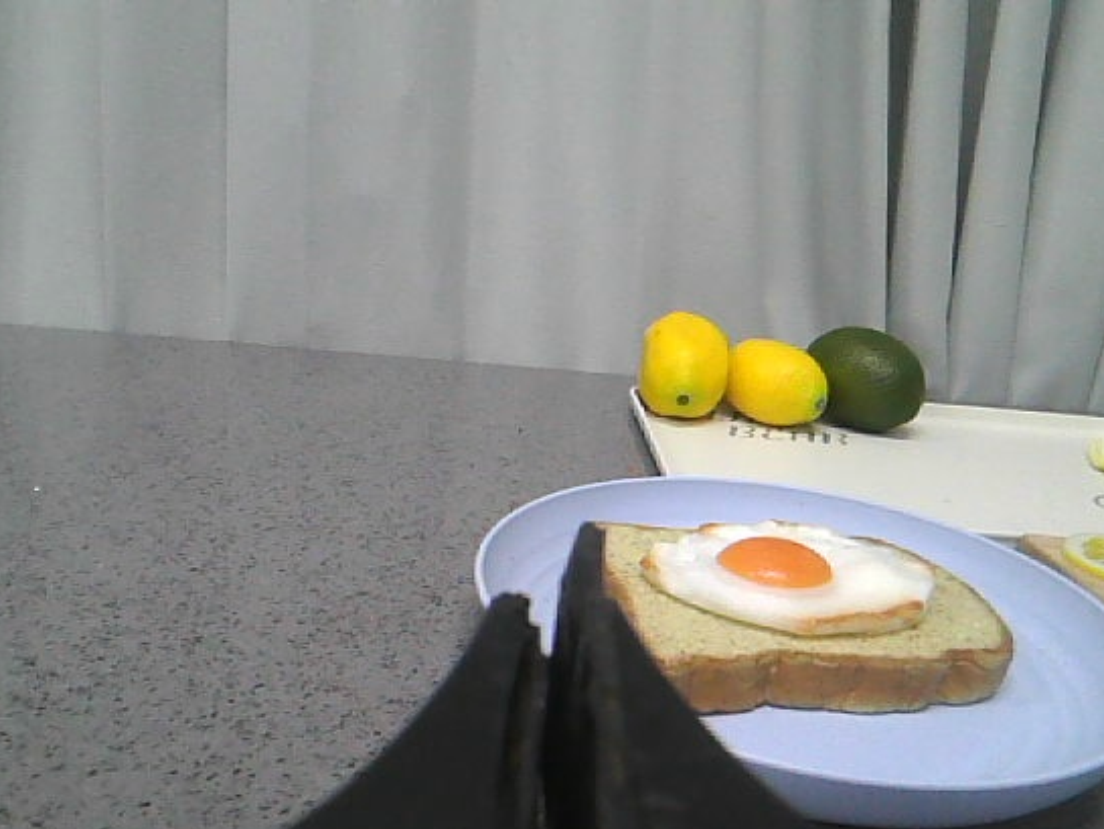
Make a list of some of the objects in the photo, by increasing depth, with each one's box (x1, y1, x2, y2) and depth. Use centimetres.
toast slice: [600, 523, 1013, 713], 32.8 cm
fried egg: [642, 521, 934, 634], 34.0 cm
yellow lemon: [638, 312, 729, 418], 64.3 cm
yellow lemon: [725, 338, 829, 426], 64.9 cm

